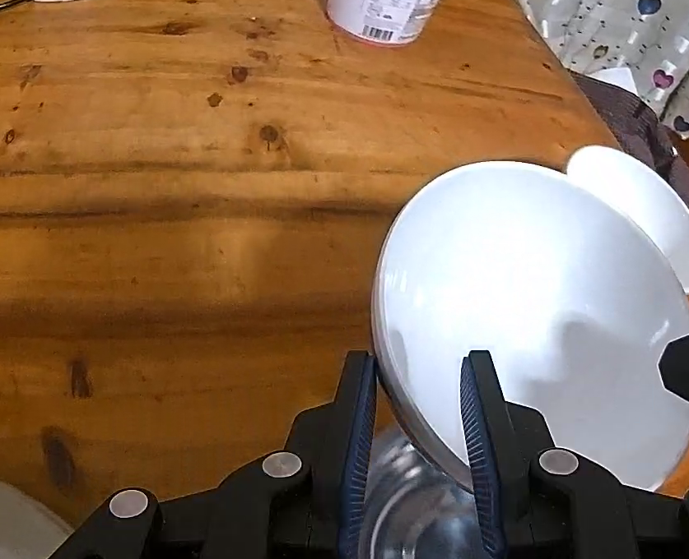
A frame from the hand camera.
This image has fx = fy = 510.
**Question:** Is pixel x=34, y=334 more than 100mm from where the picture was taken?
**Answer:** yep

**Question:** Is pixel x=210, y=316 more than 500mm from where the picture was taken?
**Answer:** nope

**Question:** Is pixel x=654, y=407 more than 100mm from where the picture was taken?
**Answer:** yep

